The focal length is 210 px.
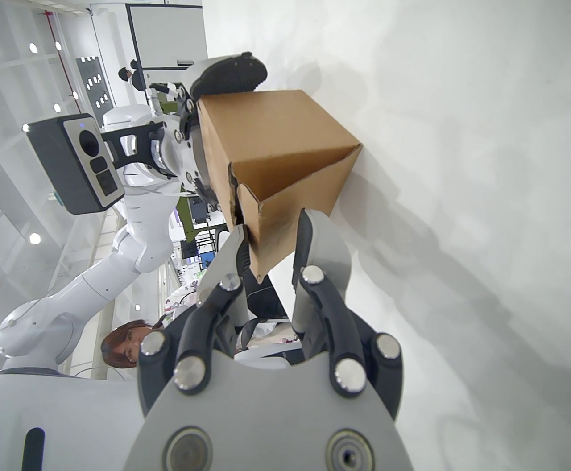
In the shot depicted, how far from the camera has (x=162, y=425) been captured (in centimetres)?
4.6

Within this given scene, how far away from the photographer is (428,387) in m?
0.116

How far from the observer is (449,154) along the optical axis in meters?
0.081

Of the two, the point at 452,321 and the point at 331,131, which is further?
the point at 331,131

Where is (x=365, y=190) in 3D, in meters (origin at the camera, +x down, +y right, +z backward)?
(-0.022, 0.051, -0.130)

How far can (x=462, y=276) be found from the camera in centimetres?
8.6

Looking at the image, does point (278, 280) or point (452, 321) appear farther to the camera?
point (278, 280)

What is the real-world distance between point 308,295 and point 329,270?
0.017 m

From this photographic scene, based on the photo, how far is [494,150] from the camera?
0.218 feet

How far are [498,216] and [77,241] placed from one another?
6870mm

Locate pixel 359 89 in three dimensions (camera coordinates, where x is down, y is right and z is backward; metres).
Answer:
(-0.075, 0.043, -0.114)

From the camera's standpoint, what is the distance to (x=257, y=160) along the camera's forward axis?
108 mm

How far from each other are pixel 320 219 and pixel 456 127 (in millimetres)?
65

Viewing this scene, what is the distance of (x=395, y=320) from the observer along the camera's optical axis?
5.20 inches

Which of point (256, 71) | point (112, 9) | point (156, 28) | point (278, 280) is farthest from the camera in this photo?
point (112, 9)

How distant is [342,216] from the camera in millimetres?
158

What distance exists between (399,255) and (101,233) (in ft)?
23.284
